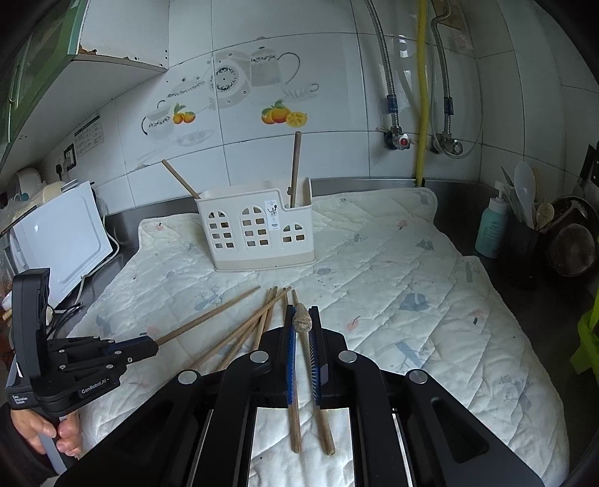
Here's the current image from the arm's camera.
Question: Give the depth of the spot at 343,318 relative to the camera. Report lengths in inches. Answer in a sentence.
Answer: The spot at 343,318 sits 11 inches from the camera.

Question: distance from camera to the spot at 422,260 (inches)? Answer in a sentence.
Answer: The spot at 422,260 lies at roughly 15 inches from the camera.

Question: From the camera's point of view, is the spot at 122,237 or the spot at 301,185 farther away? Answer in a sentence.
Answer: Ranking the spot at 301,185 and the spot at 122,237 by depth, the farther comes out as the spot at 122,237.

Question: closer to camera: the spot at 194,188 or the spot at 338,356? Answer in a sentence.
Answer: Of the two, the spot at 194,188 and the spot at 338,356, the one nearest the camera is the spot at 338,356.

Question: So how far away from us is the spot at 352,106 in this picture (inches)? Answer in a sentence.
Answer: The spot at 352,106 appears at a camera distance of 16 inches.

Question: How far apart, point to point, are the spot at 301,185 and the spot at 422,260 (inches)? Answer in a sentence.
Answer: From the spot at 301,185 to the spot at 422,260 it is 10 inches.

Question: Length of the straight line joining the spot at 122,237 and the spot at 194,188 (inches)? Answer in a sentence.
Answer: Going straight from the spot at 122,237 to the spot at 194,188 covers 13 inches.

